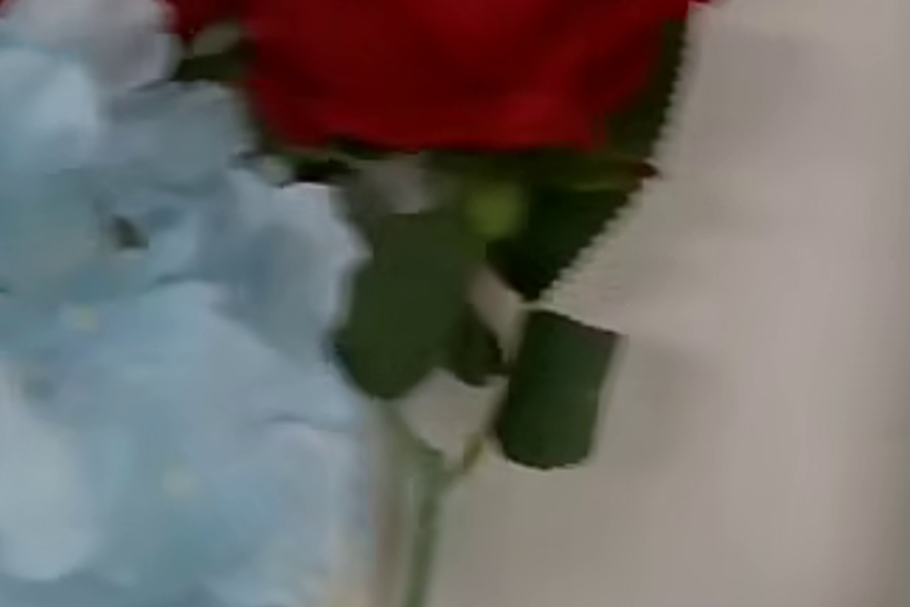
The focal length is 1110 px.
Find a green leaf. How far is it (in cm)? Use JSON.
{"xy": [557, 380], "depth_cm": 24.0}
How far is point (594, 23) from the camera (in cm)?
18.0
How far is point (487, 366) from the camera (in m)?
0.259
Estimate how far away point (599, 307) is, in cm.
25.2
